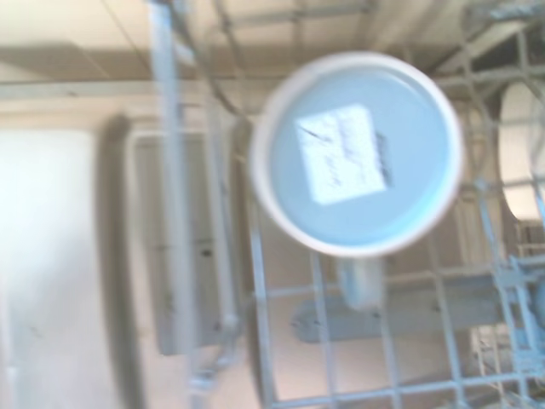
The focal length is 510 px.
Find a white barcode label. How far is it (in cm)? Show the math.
Location: (337, 140)
Endpoints: (330, 111), (351, 198)
Span in pixels = √((351 − 330)² + (198 − 111)²) = 89 px
True span ≈ 3.4 cm
Depth = focal length × true span / span in pixels = 510 × 3.4 / 89 = 19.5 cm
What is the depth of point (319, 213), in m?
0.193
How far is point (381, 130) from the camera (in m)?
0.193
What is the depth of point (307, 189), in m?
0.194
